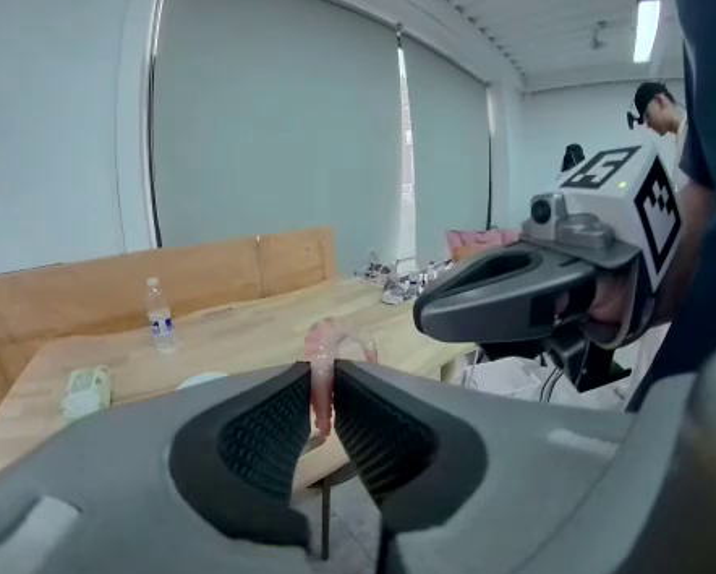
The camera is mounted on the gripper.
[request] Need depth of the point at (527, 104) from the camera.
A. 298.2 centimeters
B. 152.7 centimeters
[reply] A. 298.2 centimeters
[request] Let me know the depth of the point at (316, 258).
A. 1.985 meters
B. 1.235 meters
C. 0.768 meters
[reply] B. 1.235 meters
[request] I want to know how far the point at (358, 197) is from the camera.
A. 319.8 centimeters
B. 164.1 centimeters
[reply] B. 164.1 centimeters
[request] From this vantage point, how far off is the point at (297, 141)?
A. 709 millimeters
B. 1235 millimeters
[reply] B. 1235 millimeters
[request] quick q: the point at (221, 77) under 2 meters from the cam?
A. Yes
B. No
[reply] A. Yes
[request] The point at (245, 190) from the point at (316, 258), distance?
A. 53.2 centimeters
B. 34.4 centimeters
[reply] A. 53.2 centimeters
